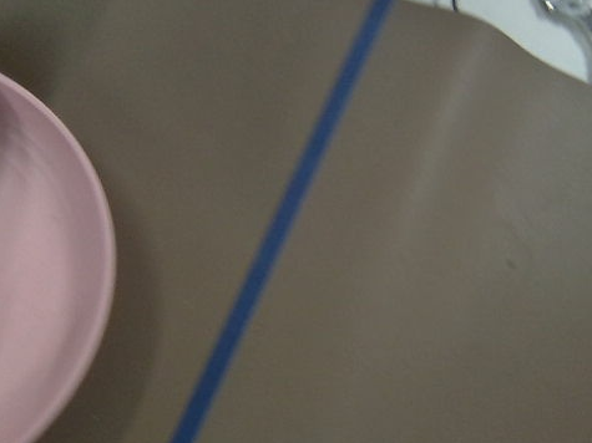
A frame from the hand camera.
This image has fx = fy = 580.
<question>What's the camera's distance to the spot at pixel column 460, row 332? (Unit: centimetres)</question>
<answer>around 28.7 centimeters</answer>
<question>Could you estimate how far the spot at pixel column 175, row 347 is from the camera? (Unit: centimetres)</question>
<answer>around 26.6 centimeters</answer>
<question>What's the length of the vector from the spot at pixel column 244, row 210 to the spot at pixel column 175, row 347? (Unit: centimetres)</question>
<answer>around 7.2 centimeters</answer>
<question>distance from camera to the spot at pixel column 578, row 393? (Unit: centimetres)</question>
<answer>around 29.0 centimeters</answer>
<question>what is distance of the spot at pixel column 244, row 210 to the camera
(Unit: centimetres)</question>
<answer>around 28.1 centimeters</answer>
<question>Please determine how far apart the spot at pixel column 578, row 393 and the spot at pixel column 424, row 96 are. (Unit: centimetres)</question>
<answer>around 17.3 centimeters</answer>
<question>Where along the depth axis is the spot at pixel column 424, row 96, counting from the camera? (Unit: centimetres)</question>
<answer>around 30.2 centimeters</answer>
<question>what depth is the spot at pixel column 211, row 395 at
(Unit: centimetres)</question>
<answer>around 26.6 centimeters</answer>
